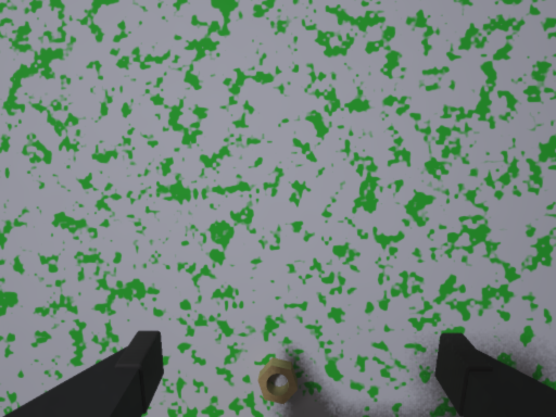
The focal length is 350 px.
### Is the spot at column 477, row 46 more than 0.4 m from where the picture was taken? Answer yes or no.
No.

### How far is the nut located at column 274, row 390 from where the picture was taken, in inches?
7.6 in.

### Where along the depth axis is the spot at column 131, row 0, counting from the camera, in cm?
20.4 cm.

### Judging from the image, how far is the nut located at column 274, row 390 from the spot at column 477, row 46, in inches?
8.7 in.

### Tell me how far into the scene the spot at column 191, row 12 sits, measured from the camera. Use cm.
20.2 cm.

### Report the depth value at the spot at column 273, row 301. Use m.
0.199 m.

